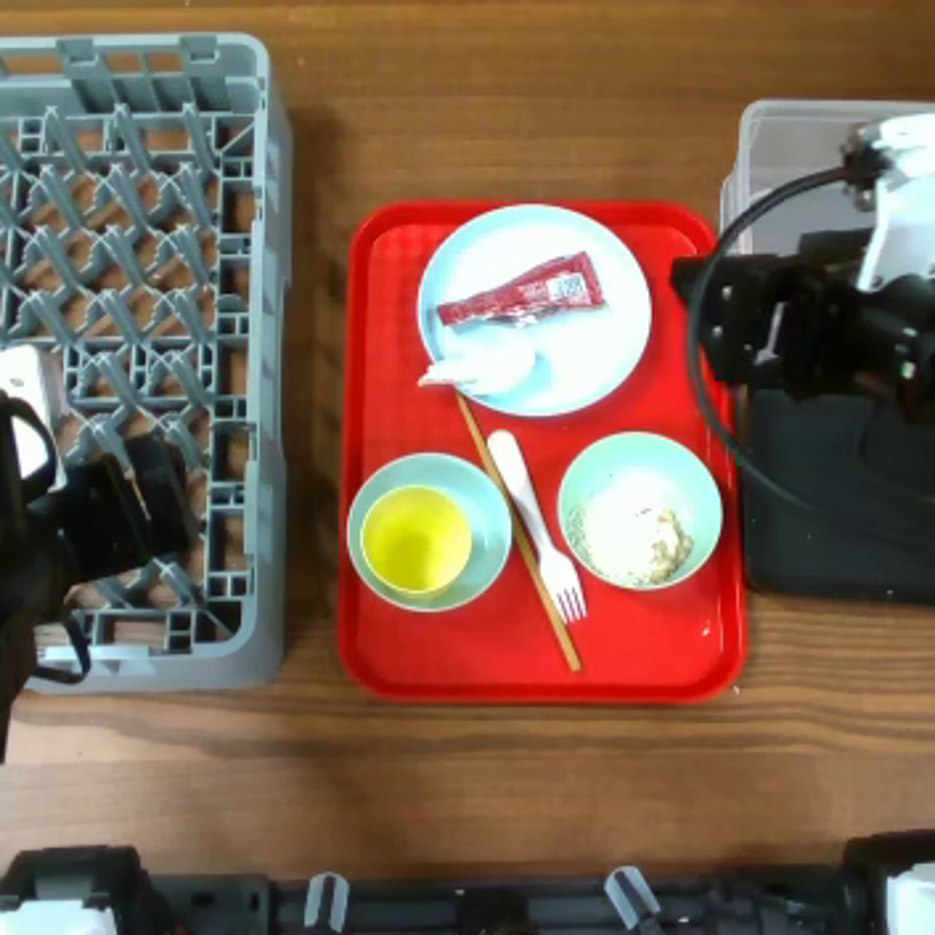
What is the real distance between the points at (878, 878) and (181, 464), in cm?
46.9
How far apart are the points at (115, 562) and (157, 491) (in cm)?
4.5
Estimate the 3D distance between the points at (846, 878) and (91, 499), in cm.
48.4
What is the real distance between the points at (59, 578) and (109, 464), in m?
0.068
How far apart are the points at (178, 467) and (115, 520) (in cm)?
8.5
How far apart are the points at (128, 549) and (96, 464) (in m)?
0.049
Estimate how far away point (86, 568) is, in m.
0.648
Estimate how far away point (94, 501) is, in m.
0.645
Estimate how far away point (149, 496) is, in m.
0.664
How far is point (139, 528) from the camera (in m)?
0.651
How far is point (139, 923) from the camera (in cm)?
69.6
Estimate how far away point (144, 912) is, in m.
0.701
